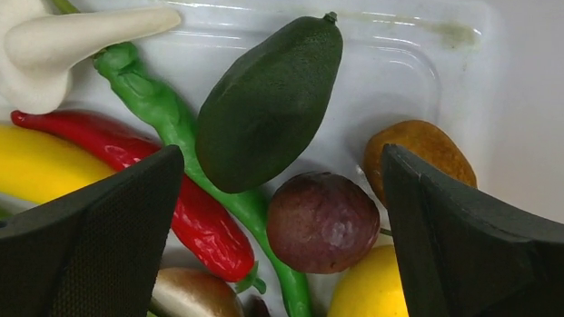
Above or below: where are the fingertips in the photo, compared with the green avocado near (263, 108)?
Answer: below
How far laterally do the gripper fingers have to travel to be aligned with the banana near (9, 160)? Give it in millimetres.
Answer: left by 141 mm
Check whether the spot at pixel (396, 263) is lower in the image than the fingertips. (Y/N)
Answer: Y
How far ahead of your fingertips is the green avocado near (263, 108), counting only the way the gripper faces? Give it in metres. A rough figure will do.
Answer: about 0.03 m
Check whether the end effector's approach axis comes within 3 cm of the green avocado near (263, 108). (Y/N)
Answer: Y
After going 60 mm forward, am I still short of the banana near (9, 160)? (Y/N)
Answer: N
